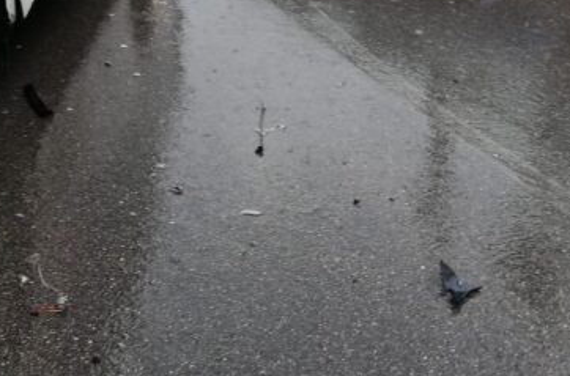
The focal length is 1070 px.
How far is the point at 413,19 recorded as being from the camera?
7604 mm

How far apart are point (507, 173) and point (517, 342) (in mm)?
1503

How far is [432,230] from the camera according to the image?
4.52 meters

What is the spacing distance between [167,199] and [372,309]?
46.7 inches

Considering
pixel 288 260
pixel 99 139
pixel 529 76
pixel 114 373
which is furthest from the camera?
pixel 529 76

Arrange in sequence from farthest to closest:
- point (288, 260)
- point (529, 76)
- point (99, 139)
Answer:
point (529, 76), point (99, 139), point (288, 260)

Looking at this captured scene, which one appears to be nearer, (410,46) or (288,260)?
(288,260)

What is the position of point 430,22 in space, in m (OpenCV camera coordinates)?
(1.02, -1.16, 7.55)

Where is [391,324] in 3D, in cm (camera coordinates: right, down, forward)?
(37, 48, 380)

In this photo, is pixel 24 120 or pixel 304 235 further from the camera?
pixel 24 120

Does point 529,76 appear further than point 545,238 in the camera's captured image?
Yes

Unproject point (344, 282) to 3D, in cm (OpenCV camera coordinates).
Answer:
(22, 35, 406)

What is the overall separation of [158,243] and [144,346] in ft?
2.53

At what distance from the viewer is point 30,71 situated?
6.25m

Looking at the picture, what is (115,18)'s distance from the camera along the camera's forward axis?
740cm

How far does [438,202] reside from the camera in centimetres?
478

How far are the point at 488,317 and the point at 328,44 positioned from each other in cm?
333

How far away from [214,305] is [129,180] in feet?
3.82

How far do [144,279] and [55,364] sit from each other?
63 centimetres

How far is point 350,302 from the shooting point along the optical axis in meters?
3.93

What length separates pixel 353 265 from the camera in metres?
4.21

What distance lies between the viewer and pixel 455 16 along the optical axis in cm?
774

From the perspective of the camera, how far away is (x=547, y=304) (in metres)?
4.01
